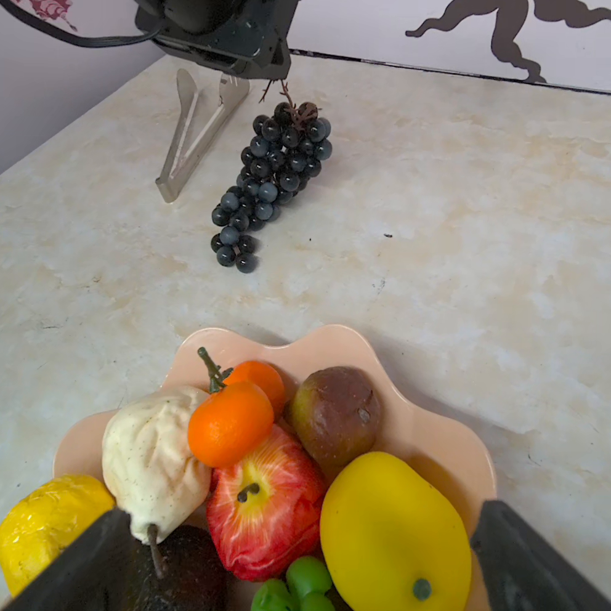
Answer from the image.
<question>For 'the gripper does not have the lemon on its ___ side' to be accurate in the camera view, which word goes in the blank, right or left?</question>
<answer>Right</answer>
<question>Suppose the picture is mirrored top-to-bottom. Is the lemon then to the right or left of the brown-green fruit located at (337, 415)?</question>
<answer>Left</answer>
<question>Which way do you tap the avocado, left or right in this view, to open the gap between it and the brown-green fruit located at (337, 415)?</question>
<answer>Left</answer>
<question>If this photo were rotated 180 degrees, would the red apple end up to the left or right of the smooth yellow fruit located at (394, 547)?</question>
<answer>Right</answer>
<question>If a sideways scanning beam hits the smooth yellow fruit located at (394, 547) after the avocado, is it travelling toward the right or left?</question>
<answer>Right</answer>
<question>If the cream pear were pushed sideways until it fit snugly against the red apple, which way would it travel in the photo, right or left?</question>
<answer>Right</answer>
